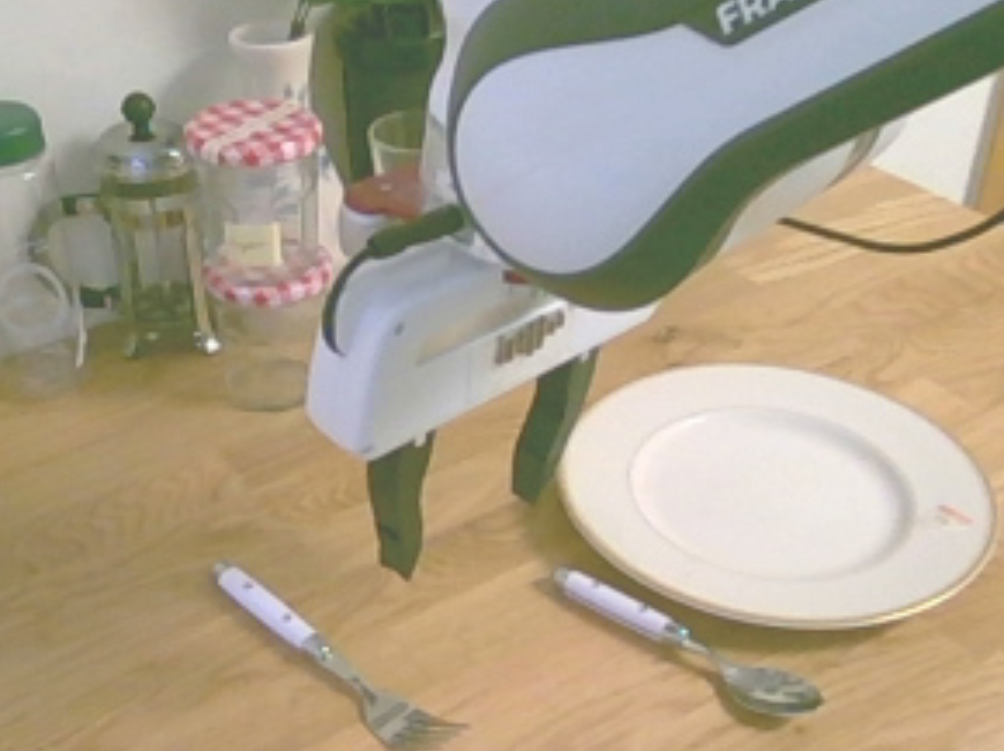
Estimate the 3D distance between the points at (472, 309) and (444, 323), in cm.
1.3
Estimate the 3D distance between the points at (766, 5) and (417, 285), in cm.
21.2
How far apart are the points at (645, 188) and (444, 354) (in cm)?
19.2
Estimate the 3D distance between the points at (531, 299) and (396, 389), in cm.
7.9
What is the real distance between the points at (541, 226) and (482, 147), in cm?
2.9
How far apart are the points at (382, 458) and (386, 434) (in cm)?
5.0
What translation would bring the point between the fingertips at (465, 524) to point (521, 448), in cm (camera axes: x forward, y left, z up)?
0.8, -2.8, 3.8
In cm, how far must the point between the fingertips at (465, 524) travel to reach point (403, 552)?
5.3
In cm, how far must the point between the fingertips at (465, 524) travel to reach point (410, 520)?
6.6
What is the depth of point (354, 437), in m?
0.54
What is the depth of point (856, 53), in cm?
32.9
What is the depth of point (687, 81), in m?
0.35
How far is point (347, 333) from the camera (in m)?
0.53
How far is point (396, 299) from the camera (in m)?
0.52
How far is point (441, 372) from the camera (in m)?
0.56
